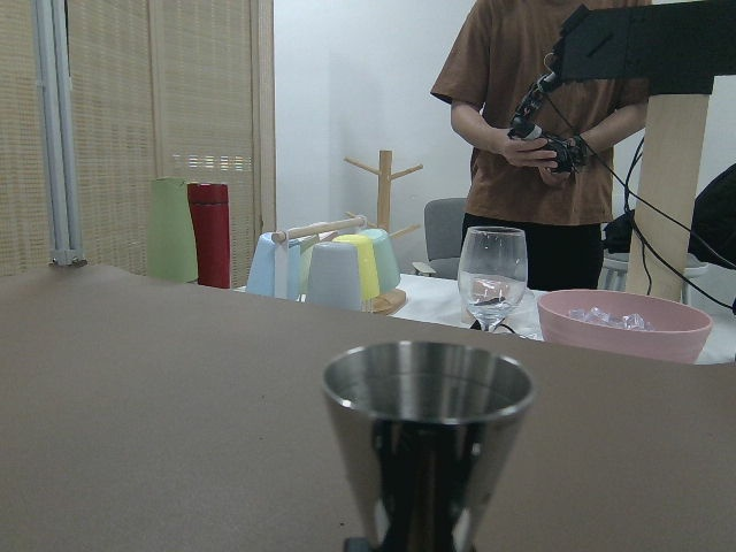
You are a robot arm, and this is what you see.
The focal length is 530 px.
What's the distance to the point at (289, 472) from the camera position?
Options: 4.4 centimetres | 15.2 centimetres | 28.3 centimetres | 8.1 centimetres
28.3 centimetres
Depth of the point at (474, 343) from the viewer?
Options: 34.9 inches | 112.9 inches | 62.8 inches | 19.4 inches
19.4 inches
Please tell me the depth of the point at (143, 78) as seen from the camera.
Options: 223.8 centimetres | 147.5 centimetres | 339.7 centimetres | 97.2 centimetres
147.5 centimetres
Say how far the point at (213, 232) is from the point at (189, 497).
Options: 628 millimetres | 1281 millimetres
628 millimetres
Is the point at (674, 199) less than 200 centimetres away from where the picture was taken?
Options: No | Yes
Yes
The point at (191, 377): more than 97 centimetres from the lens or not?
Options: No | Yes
No
